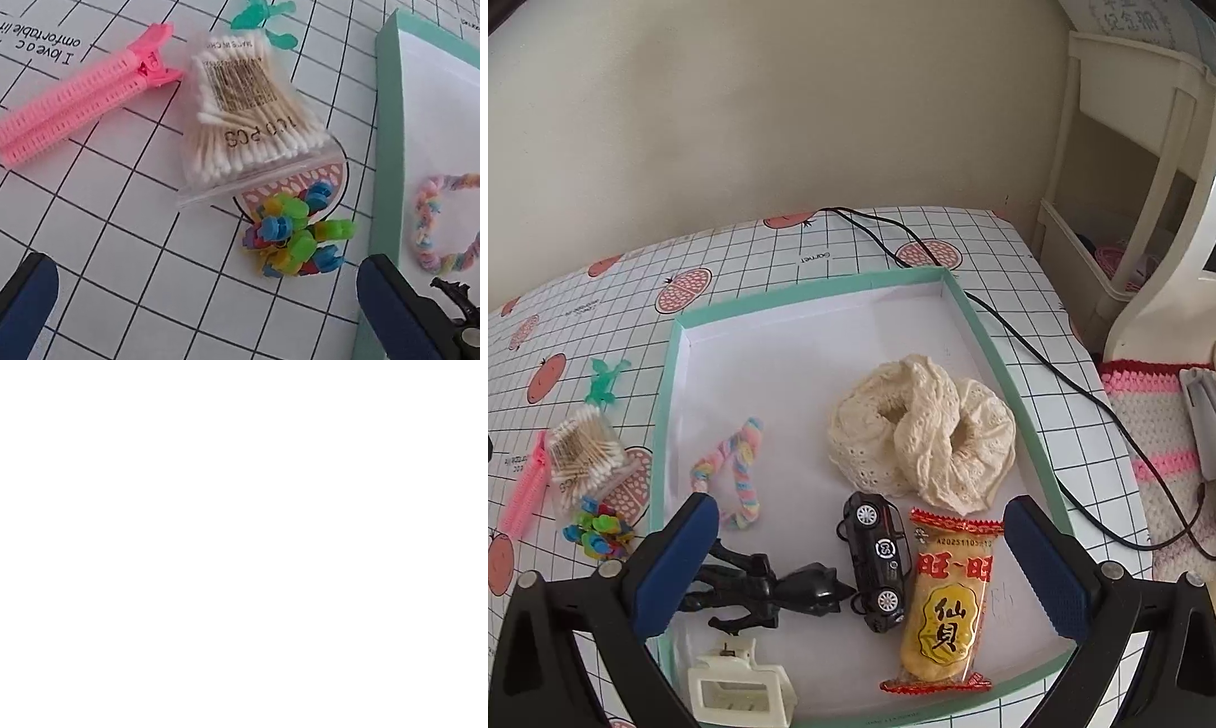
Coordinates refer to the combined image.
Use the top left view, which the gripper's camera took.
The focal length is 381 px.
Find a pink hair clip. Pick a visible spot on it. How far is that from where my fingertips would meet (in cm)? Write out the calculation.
Where the fingertips would meet: at (204, 250), depth ≈ 13.1 cm
Pink hair clip: at (84, 95), depth ≈ 17.1 cm
Ahead = object depth - fingertip depth = 17.1 - 13.1 = 4.0 cm
Right of the fingertips ≈ -5.7 cm
Down from the fingertips ≈ -6.1 cm
Straight-line distance = √(ahead² + right² + down²) = √(4.0² + (-5.7)² + (-6.1)²) = 9.3 cm
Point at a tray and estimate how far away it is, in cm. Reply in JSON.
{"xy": [384, 197], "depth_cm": 18.8}
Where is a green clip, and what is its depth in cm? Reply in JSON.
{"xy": [260, 11], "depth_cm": 22.6}
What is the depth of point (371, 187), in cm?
20.4
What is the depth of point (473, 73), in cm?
24.9
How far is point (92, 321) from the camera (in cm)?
15.4
